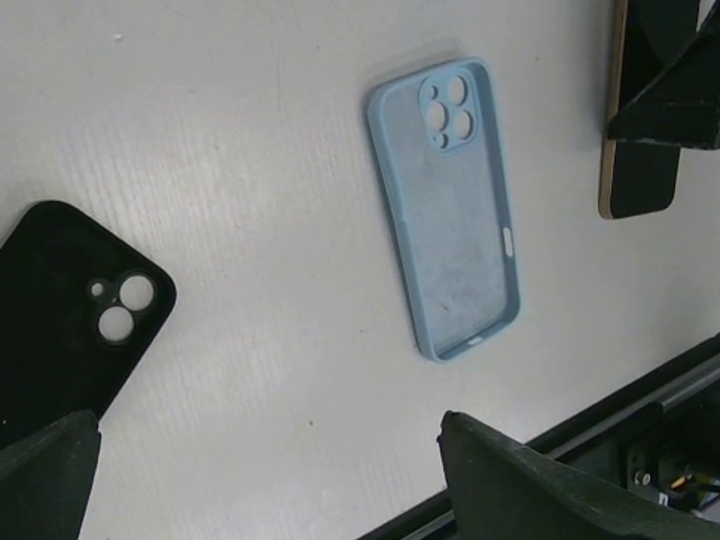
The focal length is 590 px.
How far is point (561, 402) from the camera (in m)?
0.442
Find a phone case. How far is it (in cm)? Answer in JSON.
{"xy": [435, 125], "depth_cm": 33.0}
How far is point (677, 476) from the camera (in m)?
0.517
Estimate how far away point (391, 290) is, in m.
0.343
